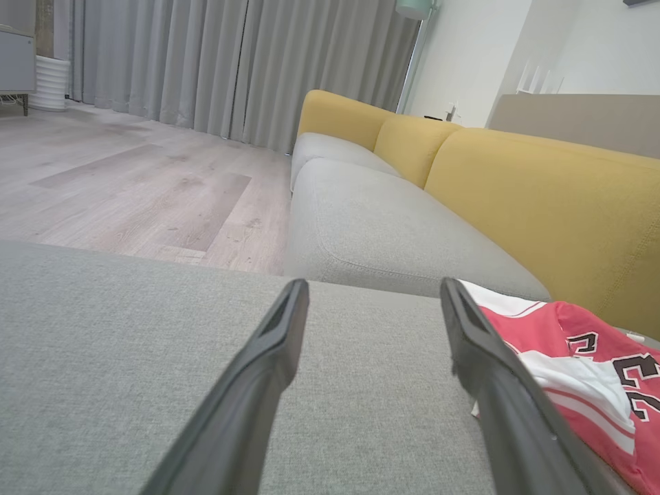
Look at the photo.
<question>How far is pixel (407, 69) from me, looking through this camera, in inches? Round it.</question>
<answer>Maybe 132 inches.</answer>
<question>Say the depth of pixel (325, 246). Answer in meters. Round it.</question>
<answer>Looks like 0.64 meters.</answer>
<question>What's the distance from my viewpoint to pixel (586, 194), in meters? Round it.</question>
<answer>About 0.72 meters.</answer>
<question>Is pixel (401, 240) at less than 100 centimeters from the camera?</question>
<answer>yes</answer>
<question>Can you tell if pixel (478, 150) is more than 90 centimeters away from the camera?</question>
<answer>yes</answer>
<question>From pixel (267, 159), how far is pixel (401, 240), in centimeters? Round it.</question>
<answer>Just about 252 centimeters.</answer>
